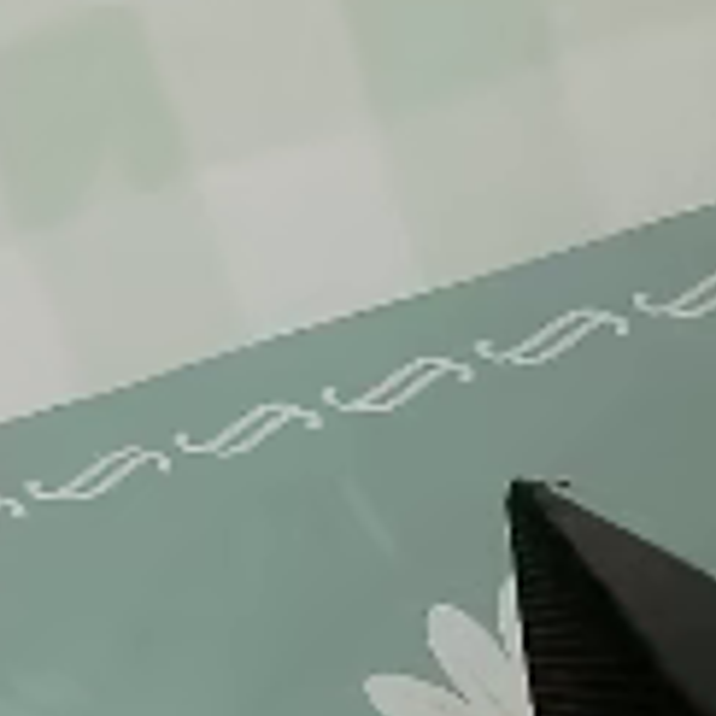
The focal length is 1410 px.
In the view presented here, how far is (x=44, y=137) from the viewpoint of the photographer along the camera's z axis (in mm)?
285

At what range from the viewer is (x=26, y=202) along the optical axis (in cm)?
29.0

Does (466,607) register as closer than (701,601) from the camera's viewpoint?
No

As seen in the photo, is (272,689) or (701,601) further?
(272,689)

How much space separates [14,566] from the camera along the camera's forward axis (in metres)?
0.317

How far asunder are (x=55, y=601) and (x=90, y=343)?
0.063m

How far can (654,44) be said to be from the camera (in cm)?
28.7

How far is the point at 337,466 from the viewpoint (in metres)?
0.314

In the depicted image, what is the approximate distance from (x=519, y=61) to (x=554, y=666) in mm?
190

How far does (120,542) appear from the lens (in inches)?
12.47

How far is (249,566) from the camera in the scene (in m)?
0.320

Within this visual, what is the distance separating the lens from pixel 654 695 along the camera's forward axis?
0.093 metres

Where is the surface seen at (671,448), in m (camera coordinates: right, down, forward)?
(0.069, 0.020, 0.317)

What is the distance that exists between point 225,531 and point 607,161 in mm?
116

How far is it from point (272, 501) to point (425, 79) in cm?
9.9

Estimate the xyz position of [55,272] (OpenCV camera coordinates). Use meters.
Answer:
(-0.064, -0.018, 0.295)

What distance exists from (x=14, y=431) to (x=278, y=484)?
2.34 inches

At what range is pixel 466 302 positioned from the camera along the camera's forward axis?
11.92 inches

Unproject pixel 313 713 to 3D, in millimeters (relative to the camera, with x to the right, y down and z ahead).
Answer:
(-10, 83, 334)

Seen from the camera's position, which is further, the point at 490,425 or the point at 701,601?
the point at 490,425

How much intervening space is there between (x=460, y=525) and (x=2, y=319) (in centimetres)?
11.1
